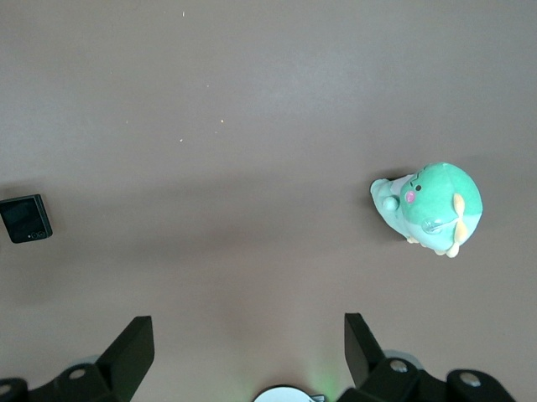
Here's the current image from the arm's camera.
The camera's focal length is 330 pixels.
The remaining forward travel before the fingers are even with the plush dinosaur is 27.0 centimetres.
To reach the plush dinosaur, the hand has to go right.
